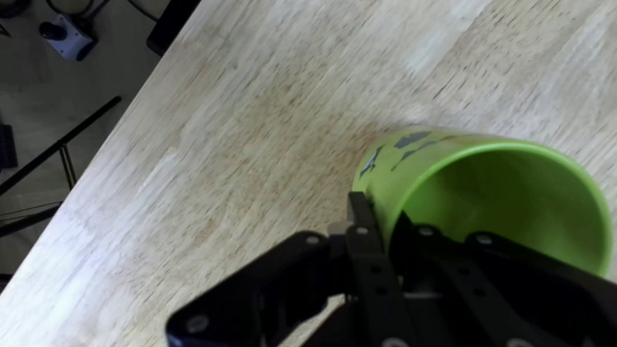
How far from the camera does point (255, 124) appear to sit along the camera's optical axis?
23.0cm

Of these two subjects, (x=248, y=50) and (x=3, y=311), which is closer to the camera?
(x=248, y=50)

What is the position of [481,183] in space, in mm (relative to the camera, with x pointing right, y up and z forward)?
(100, -5, 207)

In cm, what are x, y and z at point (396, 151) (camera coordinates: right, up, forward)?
(4.2, 1.2, 17.3)

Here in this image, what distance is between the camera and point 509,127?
22.3 cm

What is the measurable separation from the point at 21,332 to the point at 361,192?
0.929ft

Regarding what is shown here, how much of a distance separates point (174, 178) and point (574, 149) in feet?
0.853

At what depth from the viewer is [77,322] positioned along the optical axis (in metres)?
0.263

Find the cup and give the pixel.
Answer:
(511, 193)

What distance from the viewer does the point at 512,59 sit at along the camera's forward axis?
215 mm

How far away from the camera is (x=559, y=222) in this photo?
155 millimetres

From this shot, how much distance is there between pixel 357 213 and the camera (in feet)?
0.477

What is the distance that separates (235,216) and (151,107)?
90mm

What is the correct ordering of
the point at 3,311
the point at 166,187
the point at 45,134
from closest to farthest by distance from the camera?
the point at 166,187, the point at 3,311, the point at 45,134

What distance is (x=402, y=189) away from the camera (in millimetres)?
136

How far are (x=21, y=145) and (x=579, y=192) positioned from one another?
4.213 feet

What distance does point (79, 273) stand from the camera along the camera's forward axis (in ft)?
0.837

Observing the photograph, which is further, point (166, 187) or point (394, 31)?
point (166, 187)
